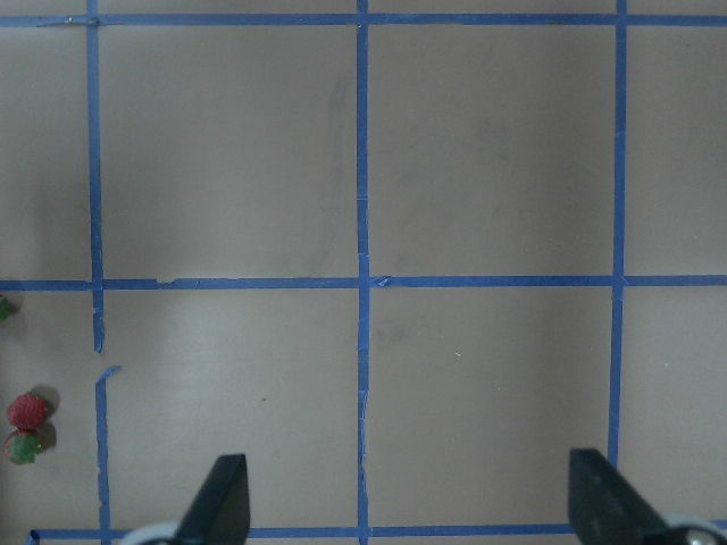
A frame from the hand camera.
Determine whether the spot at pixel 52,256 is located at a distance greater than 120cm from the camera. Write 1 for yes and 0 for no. 0
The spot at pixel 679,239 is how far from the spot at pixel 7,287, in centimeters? 62.3cm
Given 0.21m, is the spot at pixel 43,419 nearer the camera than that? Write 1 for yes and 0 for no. 0
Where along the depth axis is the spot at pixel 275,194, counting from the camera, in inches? 19.0in
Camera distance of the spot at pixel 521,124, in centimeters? 48.2cm
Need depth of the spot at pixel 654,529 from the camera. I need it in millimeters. 108mm
